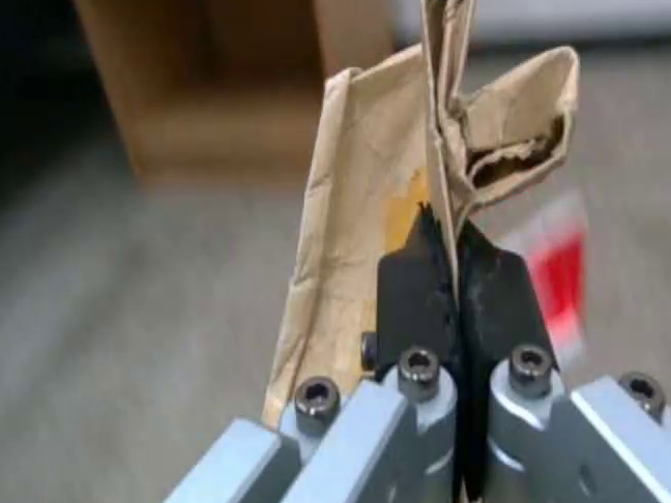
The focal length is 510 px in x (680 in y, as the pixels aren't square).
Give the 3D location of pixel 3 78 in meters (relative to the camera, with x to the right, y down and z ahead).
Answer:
(-0.485, -0.193, 0.806)

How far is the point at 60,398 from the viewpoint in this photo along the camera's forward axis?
69.1cm

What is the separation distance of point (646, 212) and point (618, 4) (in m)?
0.348

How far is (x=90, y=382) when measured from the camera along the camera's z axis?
0.704m

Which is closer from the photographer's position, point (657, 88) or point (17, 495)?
point (17, 495)

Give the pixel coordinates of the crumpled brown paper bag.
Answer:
[384,179]

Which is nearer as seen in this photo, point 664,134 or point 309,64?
point 664,134

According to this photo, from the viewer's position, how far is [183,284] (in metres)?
0.807

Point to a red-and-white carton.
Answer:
(551, 268)

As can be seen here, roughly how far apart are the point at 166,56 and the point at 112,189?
24.1cm

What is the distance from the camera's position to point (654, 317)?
0.569 m

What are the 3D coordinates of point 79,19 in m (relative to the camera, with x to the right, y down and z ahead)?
(-0.405, -0.280, 0.856)

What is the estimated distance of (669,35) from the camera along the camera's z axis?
88.6 cm

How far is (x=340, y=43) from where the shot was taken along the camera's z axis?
69.1 centimetres

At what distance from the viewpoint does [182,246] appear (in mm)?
876

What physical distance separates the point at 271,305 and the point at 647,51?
0.815 m

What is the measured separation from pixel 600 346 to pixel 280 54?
2.451 feet

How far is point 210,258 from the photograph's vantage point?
832 millimetres
